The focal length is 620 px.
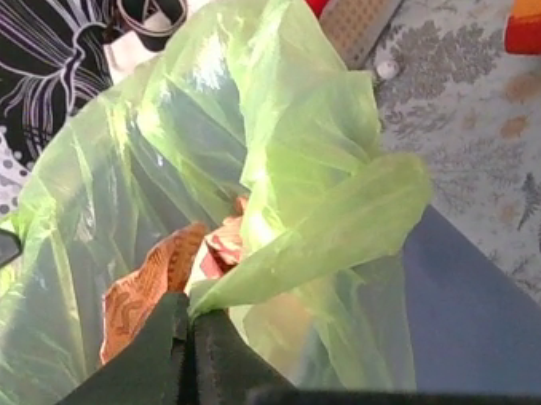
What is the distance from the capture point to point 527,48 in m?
0.543

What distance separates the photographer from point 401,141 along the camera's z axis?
0.637 meters

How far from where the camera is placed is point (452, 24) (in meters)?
0.664

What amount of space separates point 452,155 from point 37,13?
580mm

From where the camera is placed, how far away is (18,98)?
2.700ft

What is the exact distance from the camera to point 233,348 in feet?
0.337

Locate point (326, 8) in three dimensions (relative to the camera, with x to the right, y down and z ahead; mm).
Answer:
(54, -193, 638)

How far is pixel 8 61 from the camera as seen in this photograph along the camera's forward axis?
809 millimetres

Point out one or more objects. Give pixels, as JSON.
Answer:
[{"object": "bag", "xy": [217, 137]}, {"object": "blue-grey bin", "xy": [473, 313]}]

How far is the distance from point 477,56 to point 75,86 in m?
0.539

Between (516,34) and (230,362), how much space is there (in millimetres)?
522

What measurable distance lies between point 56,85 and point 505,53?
0.576 metres

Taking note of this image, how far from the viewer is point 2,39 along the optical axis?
31.46 inches

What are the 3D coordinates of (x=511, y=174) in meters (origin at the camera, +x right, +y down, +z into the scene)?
(0.192, -0.022, 0.528)

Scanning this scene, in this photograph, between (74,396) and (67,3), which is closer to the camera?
(74,396)

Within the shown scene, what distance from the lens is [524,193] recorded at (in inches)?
20.13
